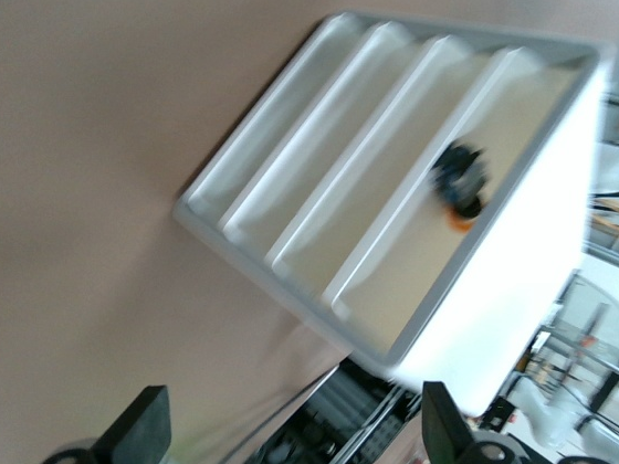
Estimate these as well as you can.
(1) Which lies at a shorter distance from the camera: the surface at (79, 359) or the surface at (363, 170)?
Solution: surface at (363, 170)
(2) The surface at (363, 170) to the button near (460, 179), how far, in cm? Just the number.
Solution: 8.1
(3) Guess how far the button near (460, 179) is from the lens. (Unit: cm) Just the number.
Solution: 32.8
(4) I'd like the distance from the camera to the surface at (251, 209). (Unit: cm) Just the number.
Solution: 40.1
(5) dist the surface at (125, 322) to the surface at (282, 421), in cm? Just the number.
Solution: 43.3
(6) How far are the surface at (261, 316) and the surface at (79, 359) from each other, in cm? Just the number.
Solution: 24.0
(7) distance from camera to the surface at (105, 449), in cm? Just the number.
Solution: 11.6
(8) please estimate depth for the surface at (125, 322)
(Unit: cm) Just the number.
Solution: 45.9
